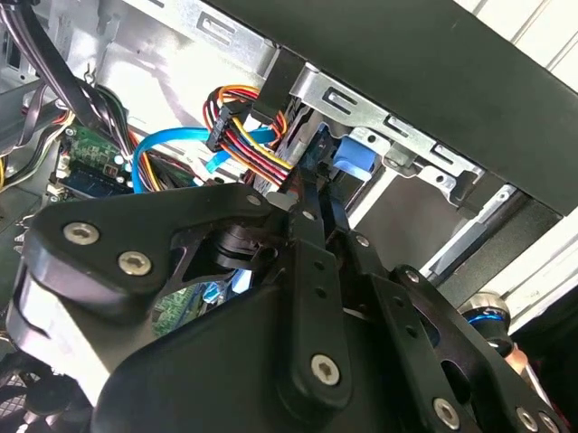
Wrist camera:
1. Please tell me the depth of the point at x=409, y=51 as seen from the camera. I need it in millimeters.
around 111 millimetres
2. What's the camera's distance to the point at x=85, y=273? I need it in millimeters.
around 62 millimetres
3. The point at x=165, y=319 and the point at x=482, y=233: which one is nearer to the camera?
the point at x=482, y=233
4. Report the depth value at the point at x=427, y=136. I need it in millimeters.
around 130 millimetres
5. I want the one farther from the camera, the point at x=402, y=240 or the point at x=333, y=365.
the point at x=402, y=240
